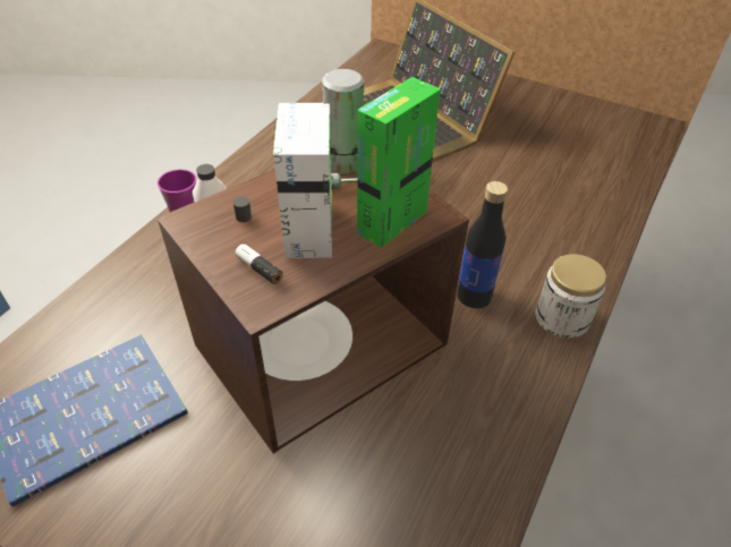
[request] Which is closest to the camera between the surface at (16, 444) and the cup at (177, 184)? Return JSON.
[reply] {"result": "surface at (16, 444)"}
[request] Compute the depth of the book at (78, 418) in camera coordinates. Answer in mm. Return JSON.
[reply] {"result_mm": 884}
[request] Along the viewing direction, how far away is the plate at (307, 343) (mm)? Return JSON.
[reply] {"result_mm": 983}
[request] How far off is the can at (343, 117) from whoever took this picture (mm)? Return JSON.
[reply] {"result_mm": 811}
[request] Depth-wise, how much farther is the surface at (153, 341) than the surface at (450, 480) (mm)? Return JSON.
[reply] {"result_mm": 160}
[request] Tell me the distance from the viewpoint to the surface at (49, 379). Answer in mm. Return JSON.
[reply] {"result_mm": 929}
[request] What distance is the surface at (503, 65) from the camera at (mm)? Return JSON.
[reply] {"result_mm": 1306}
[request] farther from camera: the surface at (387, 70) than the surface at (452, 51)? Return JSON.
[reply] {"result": true}
